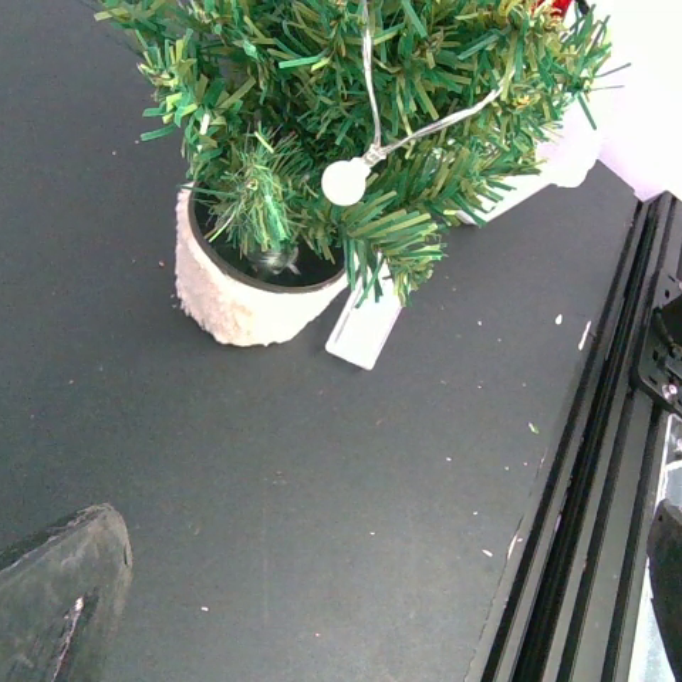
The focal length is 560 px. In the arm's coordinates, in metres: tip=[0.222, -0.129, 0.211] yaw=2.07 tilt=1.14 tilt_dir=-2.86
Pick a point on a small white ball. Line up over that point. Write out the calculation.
Small white ball: pixel (345, 179)
Where the gripper would land: (193, 673)
Gap right in the image ~ -0.006 m (as if seen from straight overhead; perspective puts the point's pixel right of the landing spot)
Gap up in the image ~ 0.132 m
Image right, in the arm's axes = (cos(yaw), sin(yaw)) = (cos(2.07), sin(2.07)) = (-0.479, 0.878)
Image up, in the arm's axes = (-sin(yaw), cos(yaw)) = (-0.878, -0.479)
Move = gap right * image right + gap up * image up = -0.006 * (-0.479, 0.878) + 0.132 * (-0.878, -0.479) = (-0.113, -0.068) m
Goal = tip + move = (0.222, -0.129) + (-0.113, -0.068) = (0.109, -0.197) m
Distance to move = sqrt((-0.113)**2 + (-0.068)**2) = 0.132 m
Lined up to begin with (within 0.02 m)? 0.132 >= 0.02, so no
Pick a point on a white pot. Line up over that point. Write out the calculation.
White pot: pixel (237, 299)
Where the gripper would land: (193, 673)
Gap right in the image ~ -0.023 m (as if seen from straight overhead; perspective puts the point's pixel right of the landing spot)
Gap up in the image ~ 0.158 m
Image right, in the arm's axes = (cos(yaw), sin(yaw)) = (cos(2.07), sin(2.07)) = (-0.479, 0.878)
Image up, in the arm's axes = (-sin(yaw), cos(yaw)) = (-0.878, -0.479)
Move = gap right * image right + gap up * image up = -0.023 * (-0.479, 0.878) + 0.158 * (-0.878, -0.479) = (-0.128, -0.096) m
Goal = tip + move = (0.222, -0.129) + (-0.128, -0.096) = (0.094, -0.225) m
Distance to move = sqrt((-0.128)**2 + (-0.096)**2) = 0.160 m
Lined up to begin with (within 0.02 m)? 0.160 >= 0.02, so no
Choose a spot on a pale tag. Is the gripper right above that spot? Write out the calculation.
Pale tag: pixel (361, 331)
Where the gripper would land: (193, 673)
Gap right in the image ~ 0.068 m
Gap up in the image ~ 0.212 m
Image right, in the arm's axes = (cos(yaw), sin(yaw)) = (cos(2.07), sin(2.07)) = (-0.479, 0.878)
Image up, in the arm's axes = (-sin(yaw), cos(yaw)) = (-0.878, -0.479)
Move = gap right * image right + gap up * image up = 0.068 * (-0.479, 0.878) + 0.212 * (-0.878, -0.479) = (-0.219, -0.042) m
Goal = tip + move = (0.222, -0.129) + (-0.219, -0.042) = (0.003, -0.171) m
Distance to move = sqrt((-0.219)**2 + (-0.042)**2) = 0.223 m
Lined up (within 0.02 m)? 0.223 >= 0.02, so no
